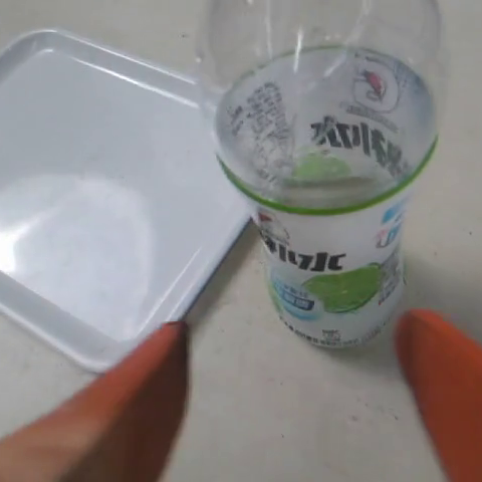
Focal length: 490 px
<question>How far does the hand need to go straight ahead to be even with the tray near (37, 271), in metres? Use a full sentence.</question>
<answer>For the fingertips to be even with the tray near (37, 271), the arm must advance 0.179 m.</answer>
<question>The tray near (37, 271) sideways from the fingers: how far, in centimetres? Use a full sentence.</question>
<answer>Seen from the wrist camera, the tray near (37, 271) is offset from the fingertips by 16.0 cm left.</answer>
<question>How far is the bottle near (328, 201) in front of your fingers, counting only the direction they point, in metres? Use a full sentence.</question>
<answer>Along the tool axis, the bottle near (328, 201) sits beyond the tool tip by 0.040 m.</answer>
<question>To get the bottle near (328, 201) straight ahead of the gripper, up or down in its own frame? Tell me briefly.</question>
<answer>Go up.</answer>
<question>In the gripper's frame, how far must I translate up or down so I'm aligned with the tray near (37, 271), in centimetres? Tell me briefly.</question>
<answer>It's 6.3 cm down.</answer>
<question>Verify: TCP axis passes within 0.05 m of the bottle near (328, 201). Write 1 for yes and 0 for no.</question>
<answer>1</answer>
